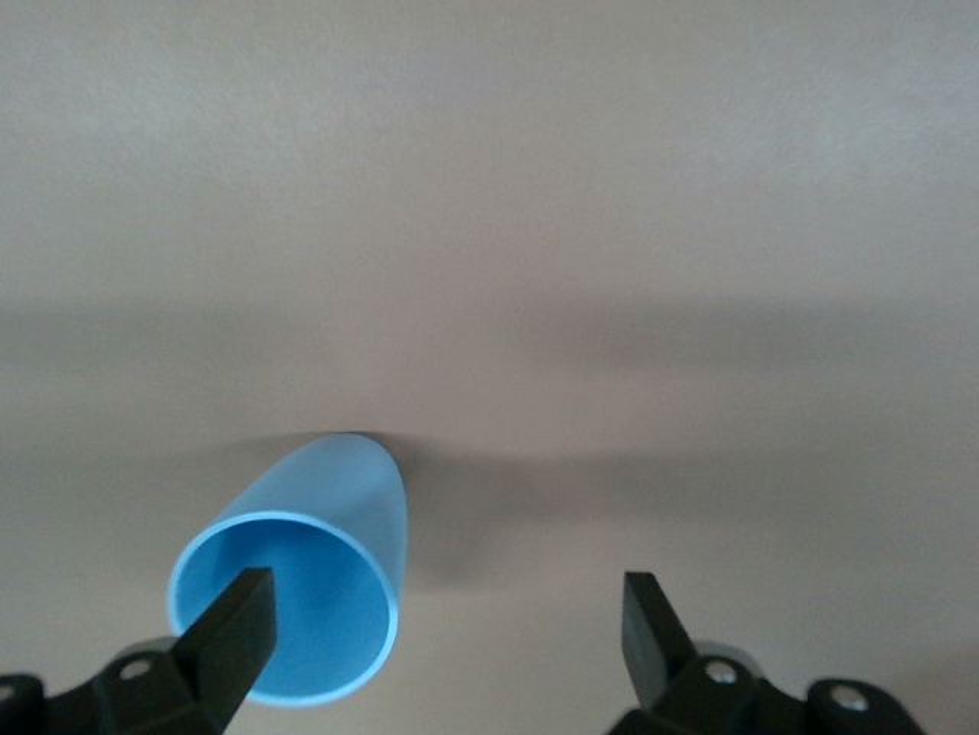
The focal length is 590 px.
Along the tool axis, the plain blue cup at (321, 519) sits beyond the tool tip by 4 cm.
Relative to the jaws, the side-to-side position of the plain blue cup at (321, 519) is 5 cm to the left.
